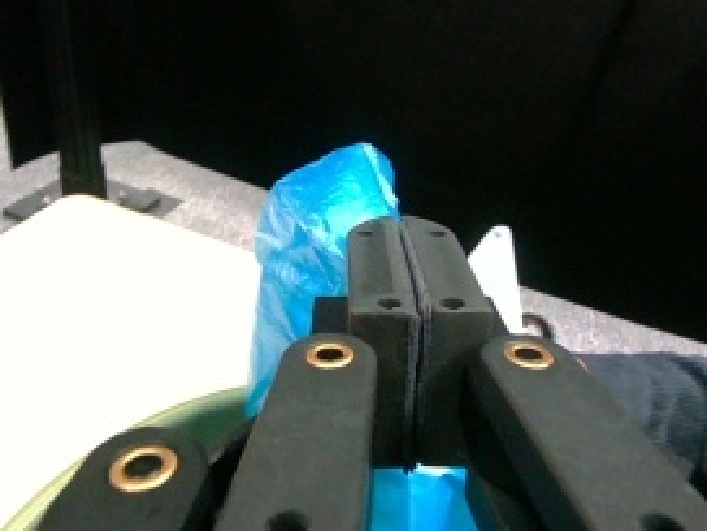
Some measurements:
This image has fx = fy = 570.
What is the distance between the camera and the surface at (22, 6), in centimeters? Round it.
Answer:
122 cm.
Has the surface at (55, 115) got more than 100 cm of space between it and the camera? (Y/N)
Answer:
Y.
Give the depth of the surface at (159, 110) relative to the camera. (Unit: centimeters) Round it.
Answer:
150 cm.
